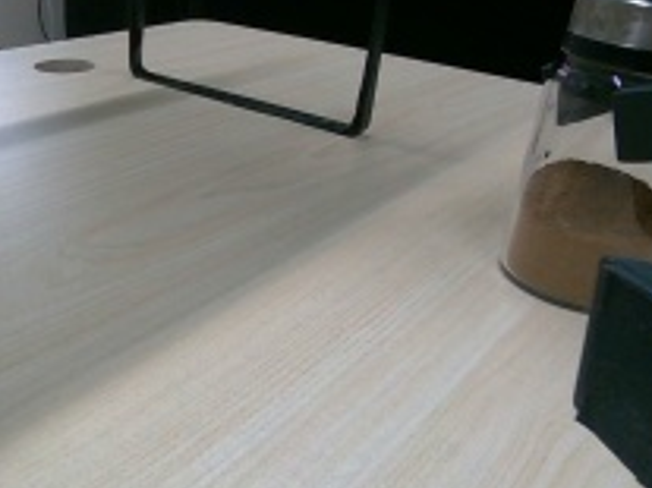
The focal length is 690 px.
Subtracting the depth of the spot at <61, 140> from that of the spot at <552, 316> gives -11.0 centimetres.
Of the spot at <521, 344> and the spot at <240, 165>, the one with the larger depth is the spot at <240, 165>.
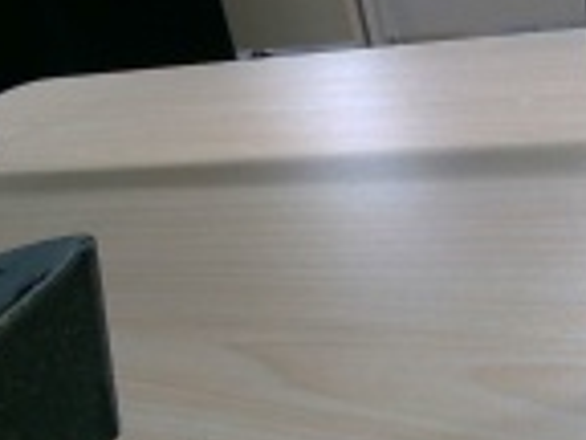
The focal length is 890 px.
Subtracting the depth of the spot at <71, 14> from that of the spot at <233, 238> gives -127.1 centimetres.
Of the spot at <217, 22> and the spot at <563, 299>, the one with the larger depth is the spot at <217, 22>.
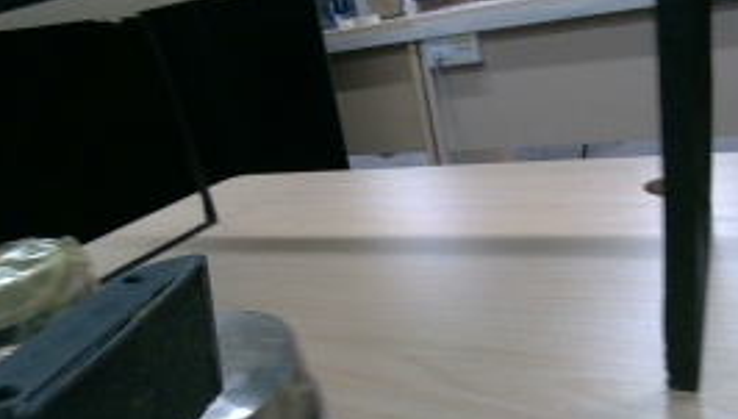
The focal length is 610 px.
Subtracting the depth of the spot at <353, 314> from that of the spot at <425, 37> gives 142.5 centimetres.
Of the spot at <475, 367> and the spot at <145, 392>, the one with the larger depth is the spot at <475, 367>.
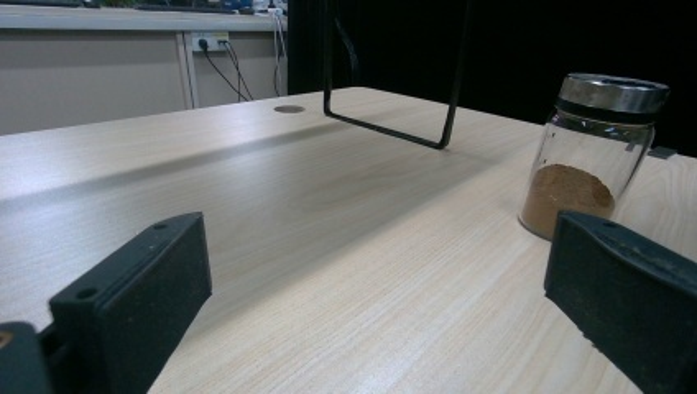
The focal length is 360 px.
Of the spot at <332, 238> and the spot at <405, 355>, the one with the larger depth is the spot at <332, 238>.
